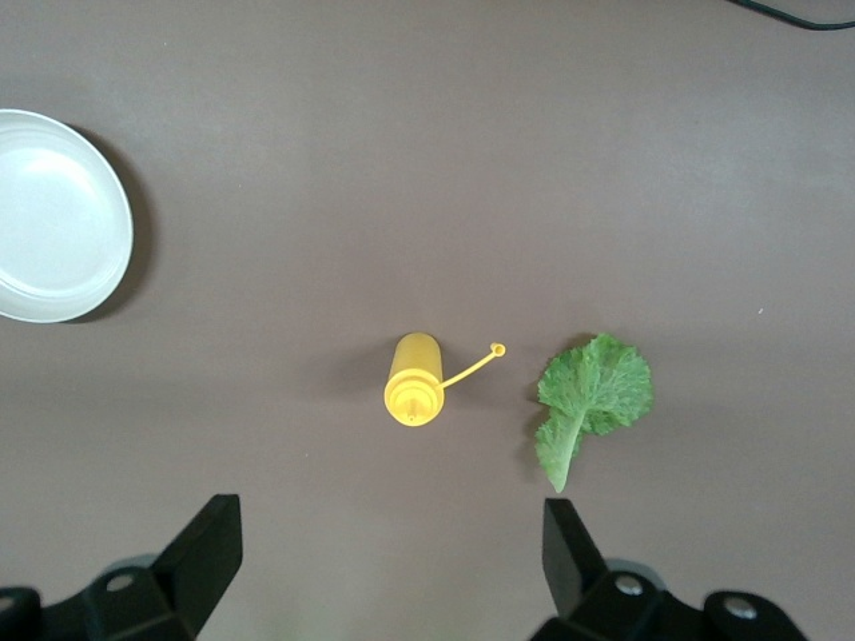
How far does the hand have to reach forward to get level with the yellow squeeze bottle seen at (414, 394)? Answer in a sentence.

Along the tool axis, the yellow squeeze bottle seen at (414, 394) sits beyond the tool tip by 233 mm.

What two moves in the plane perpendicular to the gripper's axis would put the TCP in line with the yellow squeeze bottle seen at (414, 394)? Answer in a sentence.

Move the gripper 1 mm to the right and 22 mm down.

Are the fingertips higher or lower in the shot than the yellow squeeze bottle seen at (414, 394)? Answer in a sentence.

In the shot, the fingertips appear lower than the yellow squeeze bottle seen at (414, 394).

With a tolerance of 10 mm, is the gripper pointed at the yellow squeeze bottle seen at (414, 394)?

no

